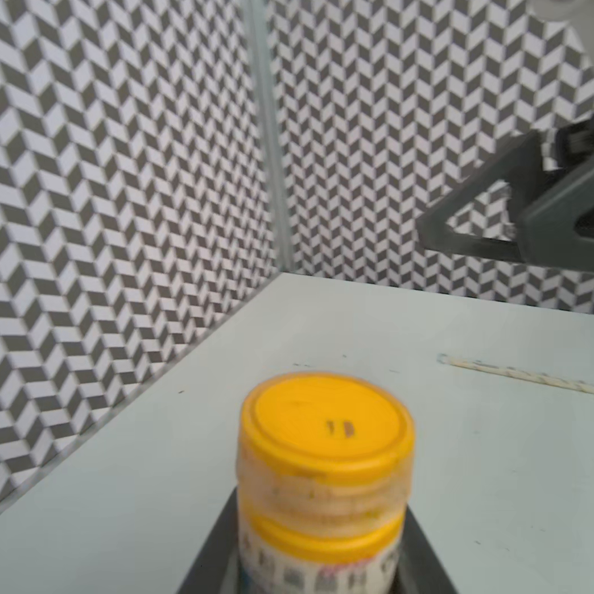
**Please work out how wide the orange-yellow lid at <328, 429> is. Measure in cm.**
Around 3.2 cm, I'd say.

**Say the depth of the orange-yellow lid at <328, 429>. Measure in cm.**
Looks like 7.0 cm.

